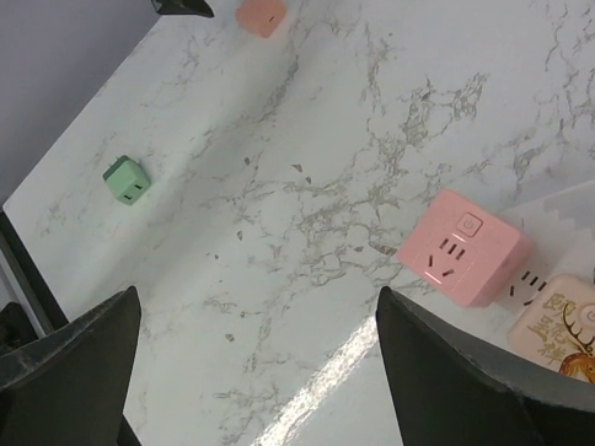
To list the pink socket block at column 461, row 248 after the deer-printed block at column 573, row 331 when naming things across the image from one edge to the other, which edge, right or left, do you begin at?
Right.

If someone viewed this photo upside down, would the deer-printed block at column 573, row 331 look lower than the pink socket block at column 461, row 248 to them?
No.

Would a gripper nudging the white tray at column 591, row 203 straight to the image's closest side edge push it left or right?
Right.

If the photo were rotated 360 degrees, which side would the pink socket block at column 461, row 248 end up on, right or left?
Right.

Trimming the image upward from its lower edge, which of the deer-printed block at column 573, row 331 or the pink socket block at column 461, row 248 is the last to be trimmed off?
The pink socket block.

A hand reaching in from which edge of the photo is more likely to knock the white tray at column 591, row 203, left or right?
Right.

